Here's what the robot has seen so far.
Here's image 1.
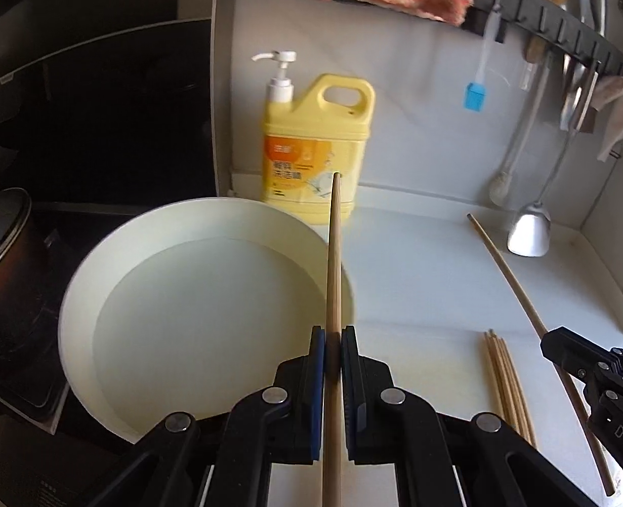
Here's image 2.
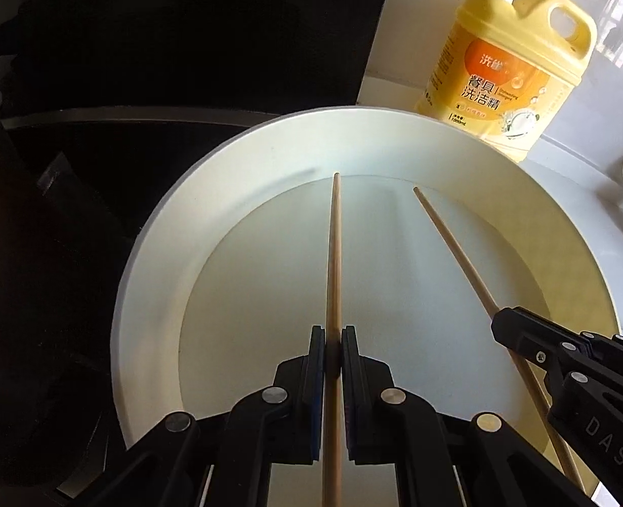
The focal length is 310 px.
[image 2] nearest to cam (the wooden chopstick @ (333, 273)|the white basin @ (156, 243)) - The white basin
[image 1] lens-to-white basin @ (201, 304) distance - 0.314 meters
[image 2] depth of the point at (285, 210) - 0.203 meters
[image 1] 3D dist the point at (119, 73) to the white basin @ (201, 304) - 0.331 meters
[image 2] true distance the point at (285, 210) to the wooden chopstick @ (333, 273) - 0.071 meters
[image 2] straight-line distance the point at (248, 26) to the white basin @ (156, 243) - 0.200 meters
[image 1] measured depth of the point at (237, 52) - 0.369 meters
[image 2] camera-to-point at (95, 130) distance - 0.270 meters
